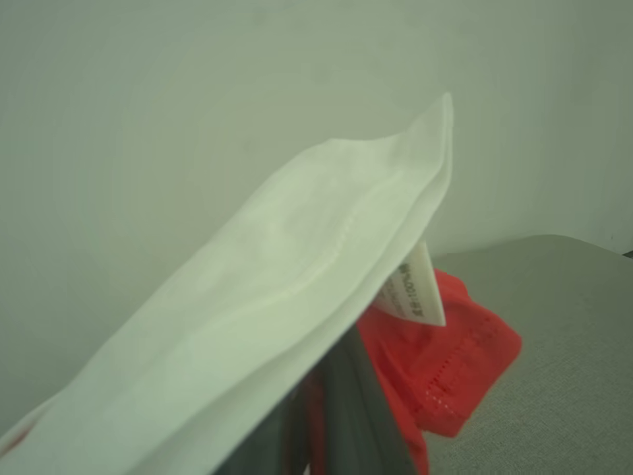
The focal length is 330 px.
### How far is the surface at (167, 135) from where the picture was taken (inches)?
14.4 inches

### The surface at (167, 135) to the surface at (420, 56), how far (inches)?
12.8 inches

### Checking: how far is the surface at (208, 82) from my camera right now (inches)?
14.1 inches

